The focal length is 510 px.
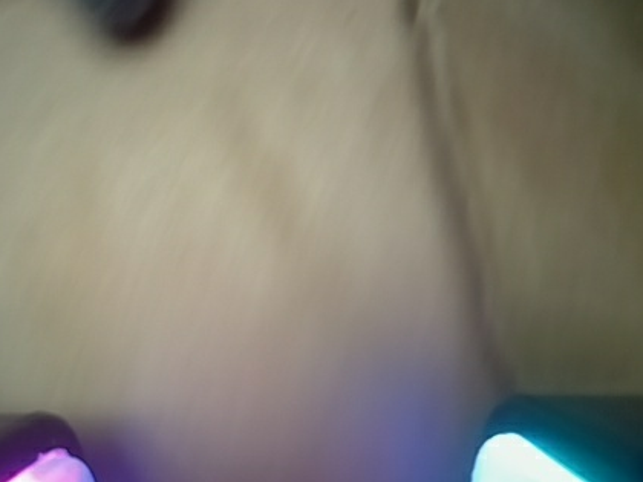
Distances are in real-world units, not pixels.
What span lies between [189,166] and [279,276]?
0.025m

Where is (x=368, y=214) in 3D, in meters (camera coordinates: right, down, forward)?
(0.008, -0.005, 0.090)

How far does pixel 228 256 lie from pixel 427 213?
0.116 feet

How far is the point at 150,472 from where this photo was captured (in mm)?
79

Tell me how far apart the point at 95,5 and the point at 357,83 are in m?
0.051

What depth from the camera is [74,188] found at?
3.35 inches

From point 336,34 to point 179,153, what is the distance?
36 mm

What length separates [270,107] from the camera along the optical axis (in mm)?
91

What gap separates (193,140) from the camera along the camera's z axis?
0.291 feet

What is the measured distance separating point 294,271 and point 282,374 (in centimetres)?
1.8

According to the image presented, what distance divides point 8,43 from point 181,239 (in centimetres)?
5.0

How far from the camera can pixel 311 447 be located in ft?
0.271

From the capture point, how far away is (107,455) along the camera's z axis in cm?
7.9

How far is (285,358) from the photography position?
84mm

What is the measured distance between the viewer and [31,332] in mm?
81

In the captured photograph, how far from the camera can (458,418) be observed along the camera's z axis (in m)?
0.086

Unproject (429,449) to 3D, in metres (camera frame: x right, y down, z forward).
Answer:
(0.018, 0.035, 0.084)

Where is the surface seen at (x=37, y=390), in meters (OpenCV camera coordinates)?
(-0.048, 0.025, 0.079)
